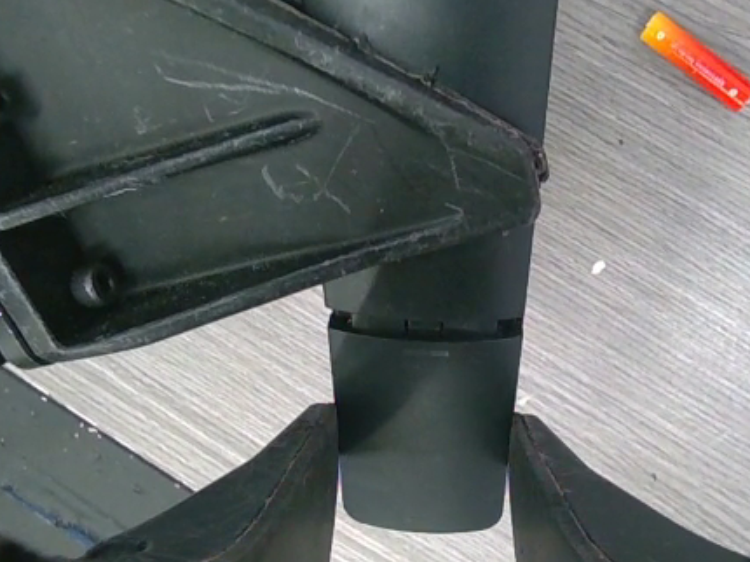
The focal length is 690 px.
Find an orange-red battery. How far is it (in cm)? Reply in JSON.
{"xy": [661, 35], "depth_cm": 22.4}
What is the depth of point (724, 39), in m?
0.23
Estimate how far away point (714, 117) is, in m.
0.24
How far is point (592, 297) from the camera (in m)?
0.26
